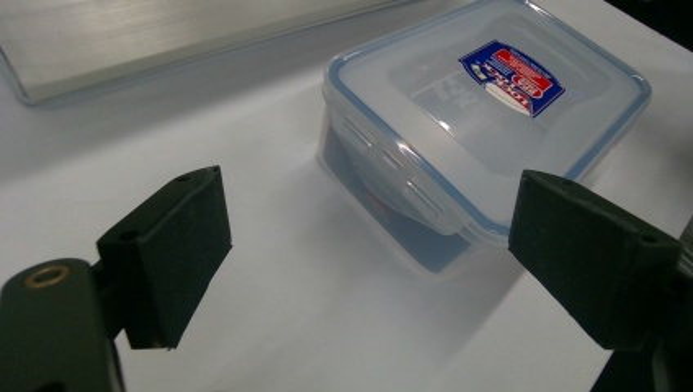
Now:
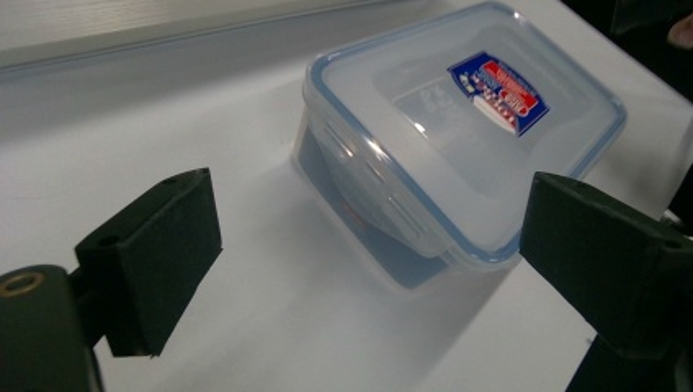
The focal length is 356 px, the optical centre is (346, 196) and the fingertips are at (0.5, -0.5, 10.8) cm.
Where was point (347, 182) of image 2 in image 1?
[368, 171]
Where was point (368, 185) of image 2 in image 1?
[387, 172]
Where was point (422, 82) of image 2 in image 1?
[439, 77]
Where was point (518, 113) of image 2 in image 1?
[532, 96]
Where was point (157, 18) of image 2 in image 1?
[190, 39]
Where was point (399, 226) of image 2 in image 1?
[418, 207]
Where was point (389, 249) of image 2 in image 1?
[414, 235]
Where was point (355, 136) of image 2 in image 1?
[373, 127]
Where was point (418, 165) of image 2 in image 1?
[434, 151]
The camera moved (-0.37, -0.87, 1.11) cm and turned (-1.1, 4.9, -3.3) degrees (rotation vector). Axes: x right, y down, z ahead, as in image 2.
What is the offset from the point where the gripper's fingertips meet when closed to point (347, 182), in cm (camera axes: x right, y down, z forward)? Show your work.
Same point in image 1: (368, 171)
Lens distortion: small
Corrected for the turn = (368, 171) rotated by (1.1, -4.9, 3.3) degrees = (339, 165)
Shift in y = 165 - 182 = -17 px
Pixels from centre = 165 - 196 = -31 px
Depth = (focal length * move down - pixels from centre * move ahead) / shift = (356 * (-0.87) - (-31) * 1.11) / (-17) = (-309.72 - (-34.41)) / (-17) = -275.31 / (-17) = 16.2 cm
Right of the camera = (x - centre x) * depth / focal length = (347 - 346) * 16.2 / 356 = 0.0 cm
Down from the camera = (y - centre y) * depth / focal length = (182 - 196) * 16.2 / 356 = -0.6 cm
From the fingertips = (right, down, depth) - fingertips = (0.0, -0.6, 16.2) - (0.5, -0.5, 10.8) = (-0.5, -0.1, 5.4) cm
If I closed now, would that point be between the fingertips? no
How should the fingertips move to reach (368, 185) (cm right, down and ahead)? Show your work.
Same point in image 1: (387, 172)
Lens distortion: small
Corrected for the turn = (387, 172) rotated by (1.1, -4.9, 3.3) degrees = (358, 167)
Shift in y = 167 - 185 = -18 px
Pixels from centre = 167 - 196 = -29 px
Depth = (focal length * move down - pixels from centre * move ahead) / shift = (356 * (-0.87) - (-29) * 1.11) / (-18) = (-309.72 - (-32.19)) / (-18) = -277.53 / (-18) = 15.4 cm
Right of the camera = (x - centre x) * depth / focal length = (368 - 346) * 15.4 / 356 = 1.0 cm
Down from the camera = (y - centre y) * depth / focal length = (185 - 196) * 15.4 / 356 = -0.5 cm
From the fingertips = (right, down, depth) - fingertips = (1.0, -0.5, 15.4) - (0.5, -0.5, 10.8) = (0.5, 0.0, 4.6) cm
If I closed now, would that point be between the fingertips? no
